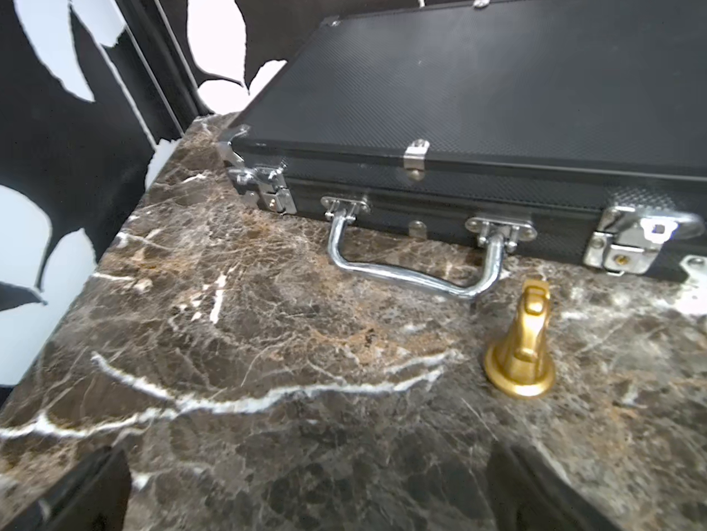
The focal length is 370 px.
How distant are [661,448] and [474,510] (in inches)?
3.04

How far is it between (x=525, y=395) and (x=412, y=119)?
0.496 feet

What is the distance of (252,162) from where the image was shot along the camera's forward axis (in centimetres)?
25.9

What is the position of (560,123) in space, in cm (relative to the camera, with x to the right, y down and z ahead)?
(10.5, -6.9, 20.6)

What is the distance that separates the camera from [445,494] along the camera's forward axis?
16.7 centimetres

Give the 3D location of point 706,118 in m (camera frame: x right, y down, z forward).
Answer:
(0.159, -0.063, 0.190)

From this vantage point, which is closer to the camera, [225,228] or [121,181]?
[225,228]

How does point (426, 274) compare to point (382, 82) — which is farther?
point (382, 82)

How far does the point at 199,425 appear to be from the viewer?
7.82 inches

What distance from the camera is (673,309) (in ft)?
0.669

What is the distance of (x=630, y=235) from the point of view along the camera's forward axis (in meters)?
0.190

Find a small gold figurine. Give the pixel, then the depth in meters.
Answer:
(520, 349), 0.159 meters

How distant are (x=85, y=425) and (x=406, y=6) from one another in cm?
41.0

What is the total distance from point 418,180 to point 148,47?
364 millimetres

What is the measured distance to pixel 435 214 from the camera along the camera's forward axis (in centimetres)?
23.5

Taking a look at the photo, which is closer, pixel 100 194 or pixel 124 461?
pixel 124 461

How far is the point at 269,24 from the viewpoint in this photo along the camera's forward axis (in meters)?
0.380

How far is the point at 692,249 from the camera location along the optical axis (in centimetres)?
19.3
